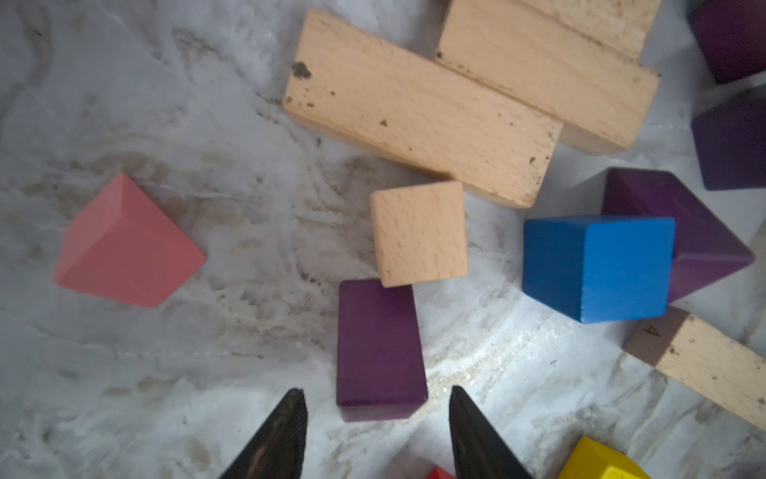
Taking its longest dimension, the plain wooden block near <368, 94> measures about 8.4 cm.
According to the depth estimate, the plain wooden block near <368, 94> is 8.0 cm from the camera.
